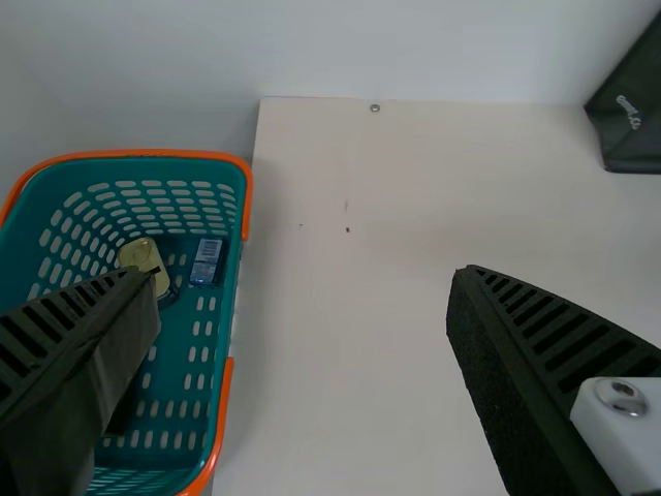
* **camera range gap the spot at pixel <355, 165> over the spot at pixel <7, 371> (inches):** 19
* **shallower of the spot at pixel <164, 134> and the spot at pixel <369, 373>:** spot at pixel <369, 373>
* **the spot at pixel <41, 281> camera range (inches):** 18
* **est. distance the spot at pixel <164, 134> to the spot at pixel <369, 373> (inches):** 20
